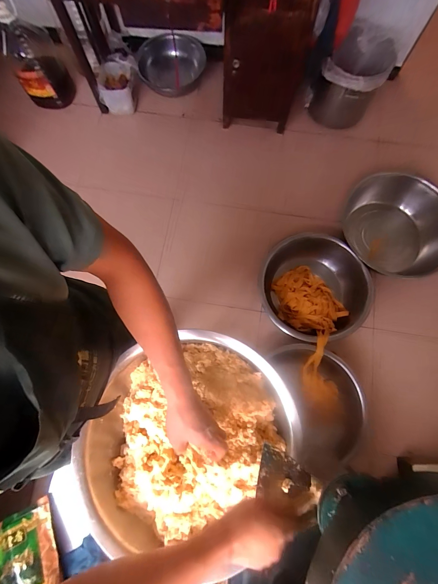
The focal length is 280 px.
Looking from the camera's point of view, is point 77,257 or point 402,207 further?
point 402,207

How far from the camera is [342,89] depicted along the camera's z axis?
4.911 ft

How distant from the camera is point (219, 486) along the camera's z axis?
577 millimetres

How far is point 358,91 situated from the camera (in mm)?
1497

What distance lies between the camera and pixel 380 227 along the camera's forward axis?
63.04 inches

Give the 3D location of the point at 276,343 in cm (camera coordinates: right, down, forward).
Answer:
(27.2, 24.2, 130.6)

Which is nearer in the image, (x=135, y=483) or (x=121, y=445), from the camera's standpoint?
(x=135, y=483)

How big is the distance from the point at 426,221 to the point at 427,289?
360mm

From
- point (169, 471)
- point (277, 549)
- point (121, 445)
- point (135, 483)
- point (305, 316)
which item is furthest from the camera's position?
point (305, 316)

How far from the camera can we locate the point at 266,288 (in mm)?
1505

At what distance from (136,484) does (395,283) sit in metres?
1.476

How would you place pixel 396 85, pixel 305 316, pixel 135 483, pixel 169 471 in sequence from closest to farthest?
pixel 169 471
pixel 135 483
pixel 305 316
pixel 396 85

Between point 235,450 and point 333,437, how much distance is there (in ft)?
2.797

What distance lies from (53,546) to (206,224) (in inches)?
59.02

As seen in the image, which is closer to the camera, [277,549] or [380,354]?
[277,549]

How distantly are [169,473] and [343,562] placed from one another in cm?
34.6

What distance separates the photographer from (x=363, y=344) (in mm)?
1428

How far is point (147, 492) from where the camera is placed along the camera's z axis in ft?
1.873

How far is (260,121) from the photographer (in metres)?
1.686

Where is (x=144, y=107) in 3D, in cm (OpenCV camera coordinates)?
(-49.6, -122.5, 184.1)

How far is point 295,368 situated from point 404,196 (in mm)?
1054

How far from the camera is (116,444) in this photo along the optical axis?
66.6cm

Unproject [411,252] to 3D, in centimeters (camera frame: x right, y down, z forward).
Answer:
(109.3, -22.7, 157.1)
